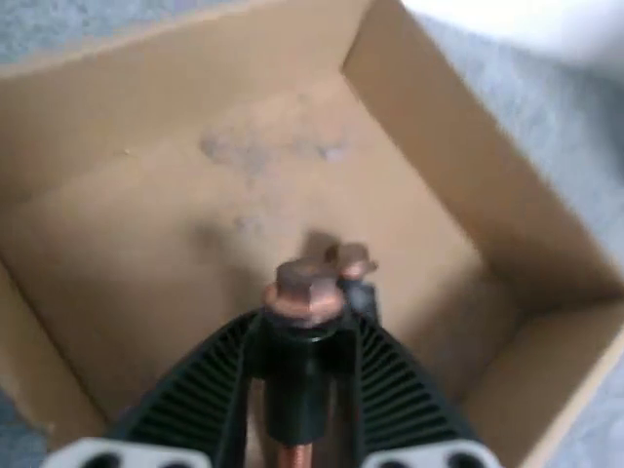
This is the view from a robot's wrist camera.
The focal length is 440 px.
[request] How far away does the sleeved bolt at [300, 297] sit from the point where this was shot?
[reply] around 10.9 centimetres
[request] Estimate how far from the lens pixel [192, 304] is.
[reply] around 14.8 centimetres
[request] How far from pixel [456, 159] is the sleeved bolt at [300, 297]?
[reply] around 9.6 centimetres
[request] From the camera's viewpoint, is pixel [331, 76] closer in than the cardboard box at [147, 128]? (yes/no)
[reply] no
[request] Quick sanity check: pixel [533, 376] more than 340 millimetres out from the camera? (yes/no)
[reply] no
